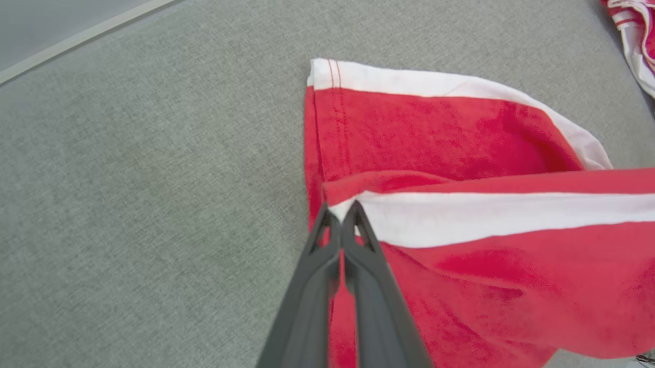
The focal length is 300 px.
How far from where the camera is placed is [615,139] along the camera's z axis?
0.762ft

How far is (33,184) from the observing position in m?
0.141

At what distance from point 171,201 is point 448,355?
0.174 m

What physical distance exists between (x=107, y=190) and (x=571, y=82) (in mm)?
339

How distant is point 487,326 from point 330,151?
0.441ft

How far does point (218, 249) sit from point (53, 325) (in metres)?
0.082

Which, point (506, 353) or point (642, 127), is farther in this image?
point (642, 127)

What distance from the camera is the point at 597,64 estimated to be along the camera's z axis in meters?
0.246

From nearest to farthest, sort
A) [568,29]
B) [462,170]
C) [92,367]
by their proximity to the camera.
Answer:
[92,367], [462,170], [568,29]

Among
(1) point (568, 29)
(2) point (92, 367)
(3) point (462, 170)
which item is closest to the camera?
(2) point (92, 367)

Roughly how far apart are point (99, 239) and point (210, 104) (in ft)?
0.289

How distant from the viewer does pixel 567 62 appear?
0.235 m

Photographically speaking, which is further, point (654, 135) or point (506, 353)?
point (654, 135)

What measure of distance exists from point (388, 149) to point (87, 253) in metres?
0.167

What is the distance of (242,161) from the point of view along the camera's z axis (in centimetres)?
16.6

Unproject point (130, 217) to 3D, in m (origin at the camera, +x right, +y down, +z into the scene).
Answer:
(-0.100, 0.017, 0.151)

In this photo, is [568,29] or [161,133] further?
[568,29]

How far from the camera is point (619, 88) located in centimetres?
24.9

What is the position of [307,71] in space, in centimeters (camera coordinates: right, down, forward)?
(-1.3, -7.1, 18.0)

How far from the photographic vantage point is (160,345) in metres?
0.146

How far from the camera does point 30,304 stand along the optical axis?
0.138 metres

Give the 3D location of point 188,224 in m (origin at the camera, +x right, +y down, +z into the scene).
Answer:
(-0.073, 0.021, 0.155)

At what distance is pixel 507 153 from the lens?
19.3 cm
